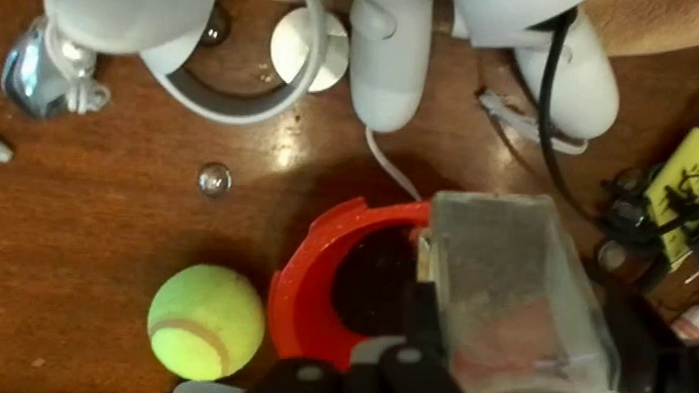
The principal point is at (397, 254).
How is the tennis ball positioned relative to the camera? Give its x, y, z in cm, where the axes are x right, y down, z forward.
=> (-10.0, 3.6, 34.1)
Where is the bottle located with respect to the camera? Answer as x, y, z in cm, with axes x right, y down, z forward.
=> (3.0, 0.1, 17.6)
